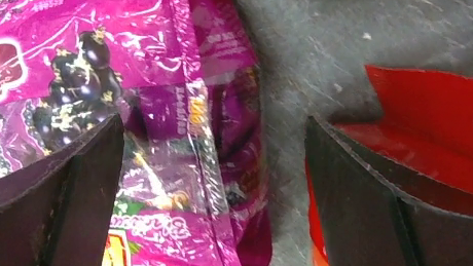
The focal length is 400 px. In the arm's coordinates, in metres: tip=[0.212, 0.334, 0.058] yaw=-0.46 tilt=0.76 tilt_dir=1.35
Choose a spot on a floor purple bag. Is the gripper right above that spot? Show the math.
Floor purple bag: pixel (50, 32)
Spot straight below the gripper: (214, 129)
Offset right in the image ≈ -0.061 m
Offset up in the image ≈ 0.037 m
Image right, in the arm's axes = (cos(yaw), sin(yaw)) = (cos(-0.46), sin(-0.46)) = (0.896, -0.444)
Image up, in the arm's axes = (-sin(yaw), cos(yaw)) = (0.444, 0.896)
Move = offset right · image right + offset up · image up = -0.061 · (0.896, -0.444) + 0.037 · (0.444, 0.896) = (-0.038, 0.060) m
New position = tip + move = (0.212, 0.334) + (-0.038, 0.060) = (0.174, 0.394) m
Distance to move = √((-0.038)² + 0.060²) = 0.071 m
Lined up (within 0.02 m)? 0.071 ≥ 0.02, so no
